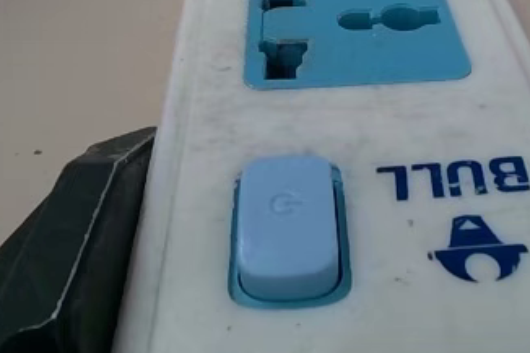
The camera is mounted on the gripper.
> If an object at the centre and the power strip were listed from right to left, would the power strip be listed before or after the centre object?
before
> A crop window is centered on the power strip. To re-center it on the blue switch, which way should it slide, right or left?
left
